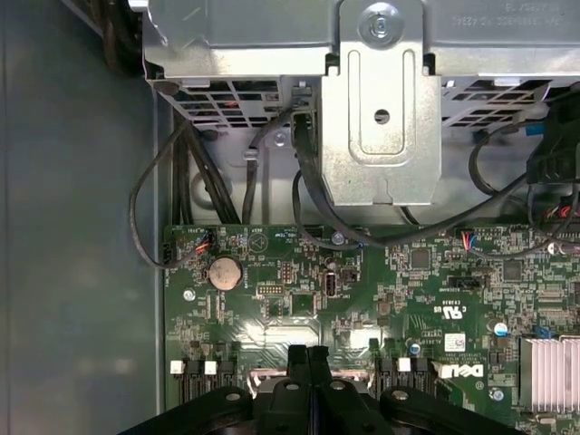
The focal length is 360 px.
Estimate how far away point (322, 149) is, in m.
0.145
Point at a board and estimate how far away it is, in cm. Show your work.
Position in the image: (420, 301)
Opposite edges: (165, 308), (556, 336)
Size in the image = sqrt((556 - 165)^2 + (336 - 308)^2) = 392 px
True size ≈ 24.9 cm
Distance = focal length * true size / size in the image = 360 * 24.9 / 392 = 22.9 cm
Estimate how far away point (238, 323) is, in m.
0.229
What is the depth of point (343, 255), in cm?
22.7
